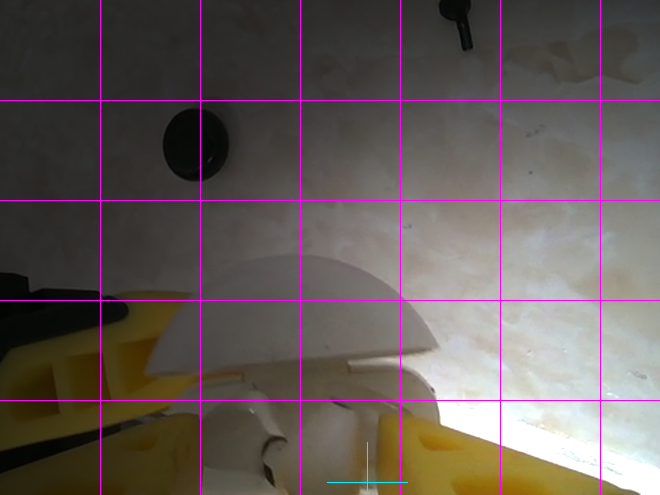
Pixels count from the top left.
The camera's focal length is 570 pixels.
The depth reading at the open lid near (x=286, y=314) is 3.9 inches.
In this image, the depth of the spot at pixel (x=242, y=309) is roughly 3.9 inches.
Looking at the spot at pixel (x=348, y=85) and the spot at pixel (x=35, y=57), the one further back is the spot at pixel (x=35, y=57).
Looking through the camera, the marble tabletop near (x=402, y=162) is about 13.2 inches away.
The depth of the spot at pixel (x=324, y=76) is 13.8 inches.
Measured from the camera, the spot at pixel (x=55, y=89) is 17.8 inches away.
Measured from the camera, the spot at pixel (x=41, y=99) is 18.1 inches away.
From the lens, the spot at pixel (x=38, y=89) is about 18.1 inches away.
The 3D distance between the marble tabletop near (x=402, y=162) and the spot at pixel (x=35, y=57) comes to 13.3 inches.
